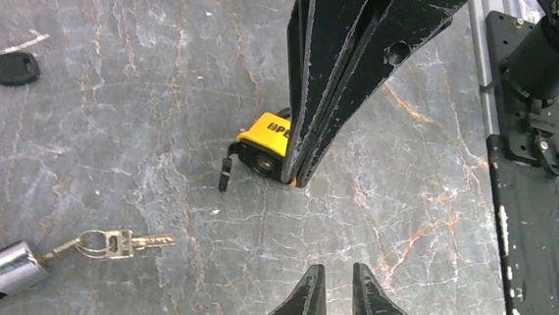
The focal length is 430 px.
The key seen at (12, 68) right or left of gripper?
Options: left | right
left
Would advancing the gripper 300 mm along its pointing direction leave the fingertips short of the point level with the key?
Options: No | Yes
No
